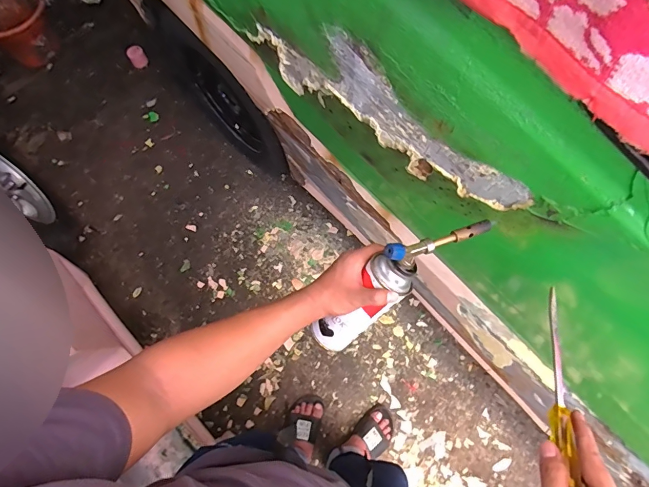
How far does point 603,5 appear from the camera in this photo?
27.8cm

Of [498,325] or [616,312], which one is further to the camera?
[616,312]

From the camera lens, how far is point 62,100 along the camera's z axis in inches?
56.82

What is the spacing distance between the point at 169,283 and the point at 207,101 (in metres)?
0.628

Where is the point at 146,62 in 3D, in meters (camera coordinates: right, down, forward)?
(-0.682, -0.692, 1.539)

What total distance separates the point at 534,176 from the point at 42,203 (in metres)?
1.345

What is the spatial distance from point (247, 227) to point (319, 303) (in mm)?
930

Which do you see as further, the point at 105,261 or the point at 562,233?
the point at 105,261

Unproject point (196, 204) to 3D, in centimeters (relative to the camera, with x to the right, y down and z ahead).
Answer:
(-44.4, -13.6, 139.1)

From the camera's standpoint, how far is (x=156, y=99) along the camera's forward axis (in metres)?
1.476

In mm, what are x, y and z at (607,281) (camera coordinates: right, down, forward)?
(793, 107, 1128)

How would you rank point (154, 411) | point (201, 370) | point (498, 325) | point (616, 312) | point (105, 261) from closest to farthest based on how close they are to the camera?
point (154, 411) → point (201, 370) → point (498, 325) → point (616, 312) → point (105, 261)

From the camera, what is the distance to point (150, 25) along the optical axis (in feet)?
3.876

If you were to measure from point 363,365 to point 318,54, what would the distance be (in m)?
0.991

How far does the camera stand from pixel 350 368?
128.9 cm

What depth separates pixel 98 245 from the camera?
1.381m

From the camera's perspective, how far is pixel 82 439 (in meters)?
0.265

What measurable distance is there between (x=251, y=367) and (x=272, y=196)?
3.288ft

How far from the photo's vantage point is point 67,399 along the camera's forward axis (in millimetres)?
285

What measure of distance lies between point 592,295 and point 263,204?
1.056 metres

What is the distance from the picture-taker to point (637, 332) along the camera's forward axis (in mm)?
1125

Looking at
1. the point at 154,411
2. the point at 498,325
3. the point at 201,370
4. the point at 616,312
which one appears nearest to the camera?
the point at 154,411

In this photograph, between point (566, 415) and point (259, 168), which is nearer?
point (566, 415)
